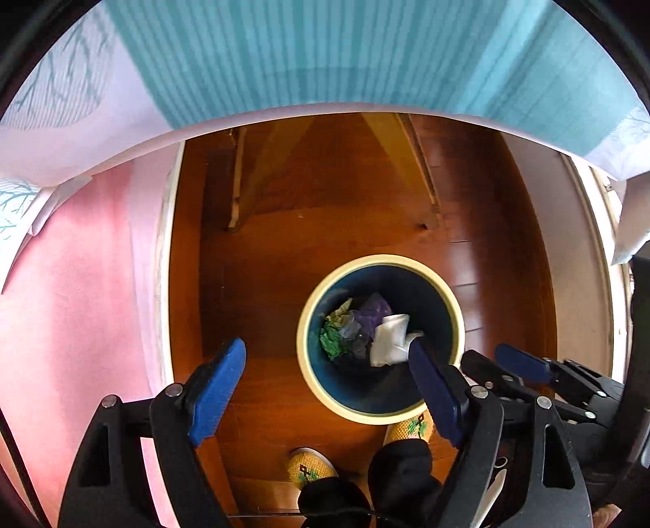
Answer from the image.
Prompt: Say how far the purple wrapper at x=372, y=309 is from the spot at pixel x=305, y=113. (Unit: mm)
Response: 440 mm

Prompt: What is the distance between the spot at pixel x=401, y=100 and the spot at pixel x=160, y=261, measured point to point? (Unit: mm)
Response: 346 mm

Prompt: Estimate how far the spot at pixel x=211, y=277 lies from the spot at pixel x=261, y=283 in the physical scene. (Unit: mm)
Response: 134 mm

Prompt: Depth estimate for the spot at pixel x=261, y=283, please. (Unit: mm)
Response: 583 mm

